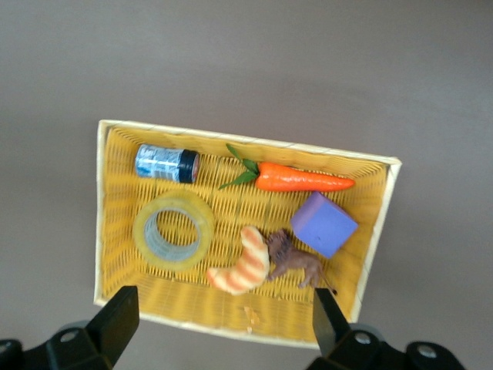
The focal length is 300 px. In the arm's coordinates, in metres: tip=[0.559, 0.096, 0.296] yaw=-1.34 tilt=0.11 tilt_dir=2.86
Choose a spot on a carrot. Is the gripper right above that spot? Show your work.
Carrot: pixel (271, 176)
Where the gripper would land: (249, 185)
Offset right in the image ≈ 0.032 m
Offset up in the image ≈ 0.018 m
Image right, in the arm's axes = (cos(yaw), sin(yaw)) = (cos(-1.34), sin(-1.34)) = (0.229, -0.973)
Image up, in the arm's axes = (-sin(yaw), cos(yaw)) = (0.973, 0.229)
Move = offset right · image right + offset up · image up = 0.032 · (0.229, -0.973) + 0.018 · (0.973, 0.229) = (0.025, -0.027) m
Target = tip + move = (0.559, 0.096) + (0.025, -0.027) = (0.584, 0.069) m
Length of the move = √(0.025² + (-0.027)²) = 0.037 m
Lined up (within 0.02 m)? 0.037 ≥ 0.02, so no
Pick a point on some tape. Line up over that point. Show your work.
Tape: pixel (166, 256)
Where the gripper would land: (249, 185)
Offset right in the image ≈ -0.123 m
Offset up in the image ≈ -0.099 m
Image right, in the arm's axes = (cos(yaw), sin(yaw)) = (cos(-1.34), sin(-1.34)) = (0.229, -0.973)
Image up, in the arm's axes = (-sin(yaw), cos(yaw)) = (0.973, 0.229)
Move = offset right · image right + offset up · image up = -0.123 · (0.229, -0.973) + (-0.099) · (0.973, 0.229) = (-0.124, 0.097) m
Target = tip + move = (0.559, 0.096) + (-0.124, 0.097) = (0.435, 0.193) m
Length of the move = √((-0.124)² + 0.097²) = 0.157 m
Lined up already (within 0.02 m)? 0.157 ≥ 0.02, so no
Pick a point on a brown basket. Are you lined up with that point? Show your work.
Brown basket: pixel (273, 314)
Where the gripper would land: (249, 185)
Offset right in the image ≈ 0.035 m
Offset up in the image ≈ -0.201 m
Image right, in the arm's axes = (cos(yaw), sin(yaw)) = (cos(-1.34), sin(-1.34)) = (0.229, -0.973)
Image up, in the arm's axes = (-sin(yaw), cos(yaw)) = (0.973, 0.229)
Move = offset right · image right + offset up · image up = 0.035 · (0.229, -0.973) + (-0.201) · (0.973, 0.229) = (-0.188, -0.080) m
Target = tip + move = (0.559, 0.096) + (-0.188, -0.080) = (0.371, 0.016) m
Length of the move = √((-0.188)² + (-0.080)²) = 0.204 m
Lined up (within 0.02 m)? 0.204 ≥ 0.02, so no
